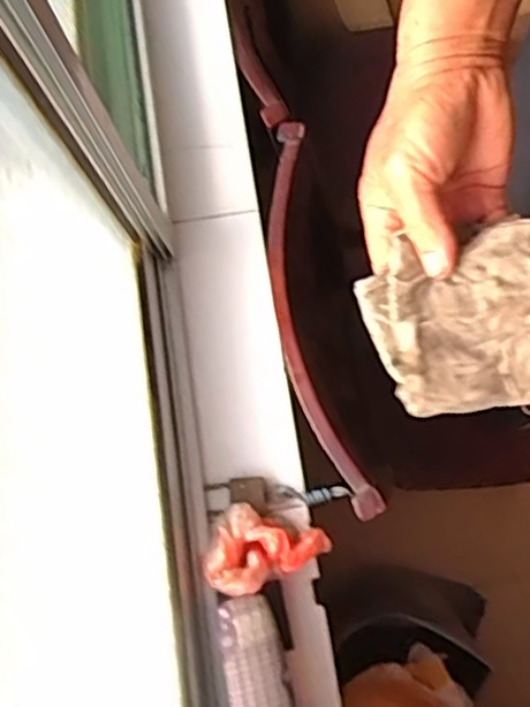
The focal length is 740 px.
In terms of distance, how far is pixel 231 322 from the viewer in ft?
2.710

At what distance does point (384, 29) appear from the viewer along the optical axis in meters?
1.374

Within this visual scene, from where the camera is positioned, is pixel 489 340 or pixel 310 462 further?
pixel 310 462

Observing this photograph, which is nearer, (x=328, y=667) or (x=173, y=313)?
(x=328, y=667)

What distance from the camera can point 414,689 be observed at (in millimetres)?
1093

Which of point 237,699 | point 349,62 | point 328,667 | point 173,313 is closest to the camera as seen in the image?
point 237,699

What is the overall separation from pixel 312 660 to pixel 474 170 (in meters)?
0.499

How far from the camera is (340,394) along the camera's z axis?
3.485 ft

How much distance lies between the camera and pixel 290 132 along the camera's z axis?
2.682ft

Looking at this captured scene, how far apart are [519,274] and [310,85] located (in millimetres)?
1012

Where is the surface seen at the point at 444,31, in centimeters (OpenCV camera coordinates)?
(9.7, -17.5, 38.4)

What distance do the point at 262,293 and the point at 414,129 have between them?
456mm

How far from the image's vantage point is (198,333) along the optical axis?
0.819 m

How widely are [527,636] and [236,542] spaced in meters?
0.960

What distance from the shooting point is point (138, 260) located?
74.4 centimetres

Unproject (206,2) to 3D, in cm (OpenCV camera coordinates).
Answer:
(-7.5, -44.6, 91.0)

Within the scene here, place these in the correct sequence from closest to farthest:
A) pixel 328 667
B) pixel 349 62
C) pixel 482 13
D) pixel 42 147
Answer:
1. pixel 482 13
2. pixel 42 147
3. pixel 328 667
4. pixel 349 62

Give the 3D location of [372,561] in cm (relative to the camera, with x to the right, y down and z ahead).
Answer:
(20.2, 38.3, 142.2)

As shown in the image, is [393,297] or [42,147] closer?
[393,297]

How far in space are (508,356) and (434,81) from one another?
6.06 inches

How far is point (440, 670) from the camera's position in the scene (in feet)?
3.715

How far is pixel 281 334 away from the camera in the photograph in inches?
30.68

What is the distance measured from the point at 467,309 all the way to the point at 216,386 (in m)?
0.447
